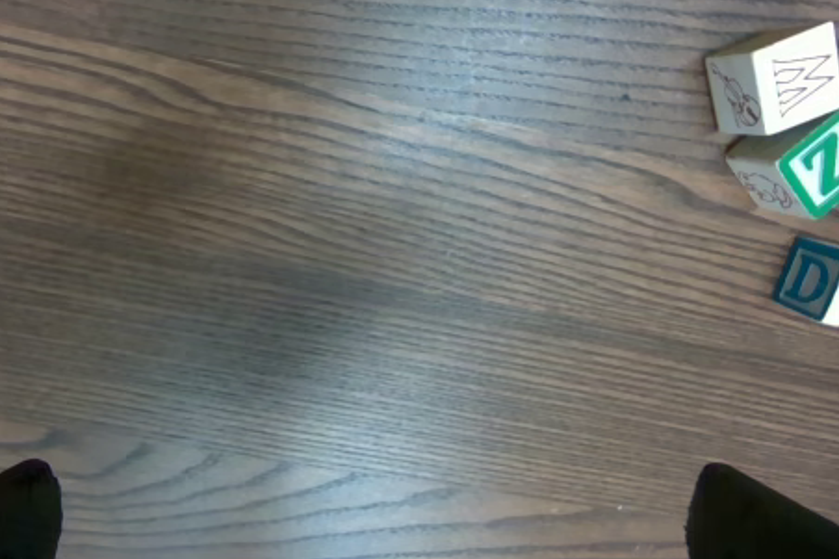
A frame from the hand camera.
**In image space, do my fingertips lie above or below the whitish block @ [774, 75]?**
Below.

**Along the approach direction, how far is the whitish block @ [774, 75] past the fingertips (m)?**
0.147 metres.

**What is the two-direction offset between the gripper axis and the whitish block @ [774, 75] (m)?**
0.142 metres right / 0.046 metres up.

